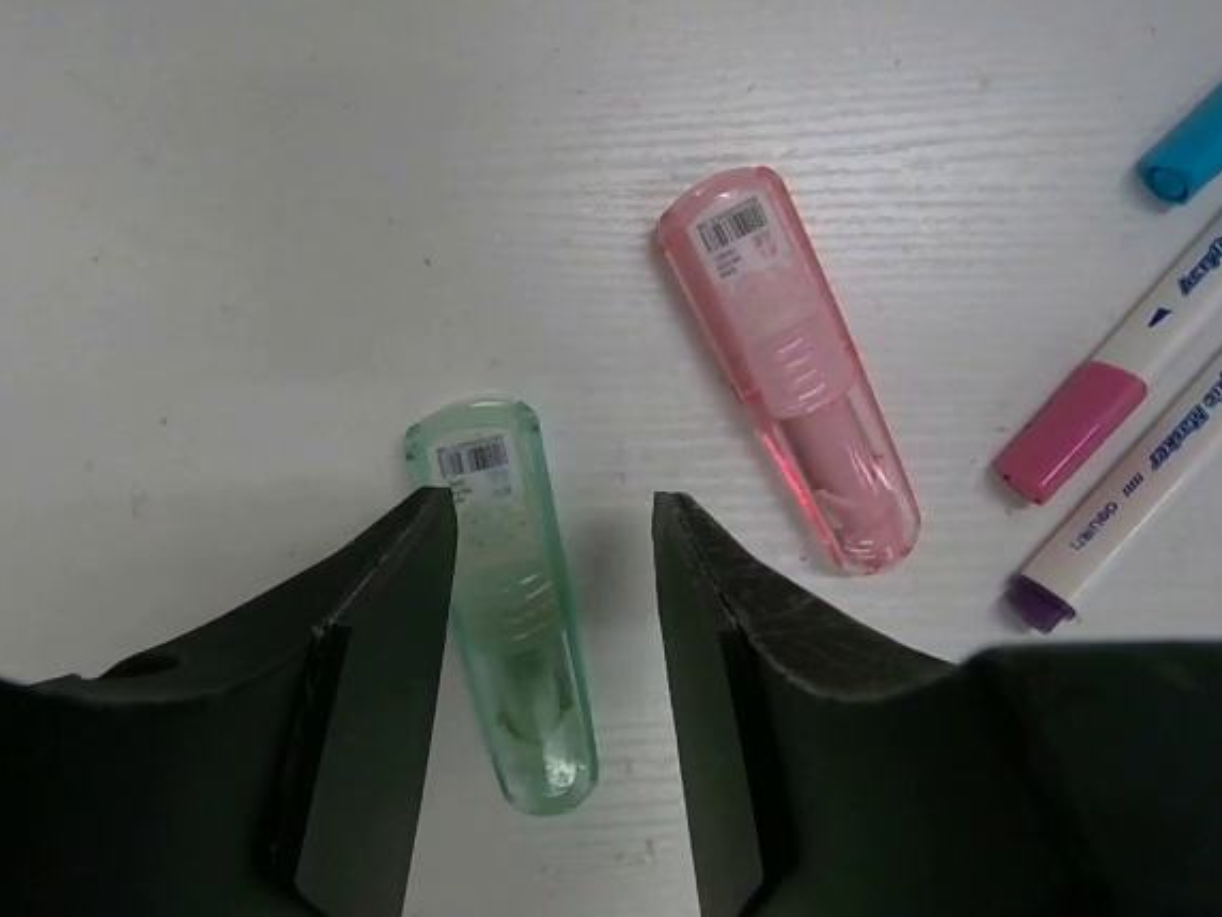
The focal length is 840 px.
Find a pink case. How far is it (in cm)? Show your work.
Pixel: (791, 372)
Edge pixels: (706, 180), (883, 566)
Size in the image = √((883 - 706)² + (566 - 180)²) = 425 px
Real size ≈ 8.4 cm
Distance = focal length × real size / size in the image = 840 × 8.4 / 425 = 16.6 cm
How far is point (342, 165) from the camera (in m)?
0.17
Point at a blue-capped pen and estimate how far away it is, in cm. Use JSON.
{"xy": [1201, 131], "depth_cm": 16.6}
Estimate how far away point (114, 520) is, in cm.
17.4
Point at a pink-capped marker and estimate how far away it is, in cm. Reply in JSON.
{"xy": [1144, 330], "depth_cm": 16.8}
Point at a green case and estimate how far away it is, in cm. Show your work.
Pixel: (518, 680)
Edge pixels: (464, 400), (545, 816)
Size in the image = √((545 - 464)² + (816 - 400)²) = 424 px
Real size ≈ 8.8 cm
Distance = focal length × real size / size in the image = 840 × 8.8 / 424 = 17.4 cm
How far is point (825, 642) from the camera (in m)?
0.08
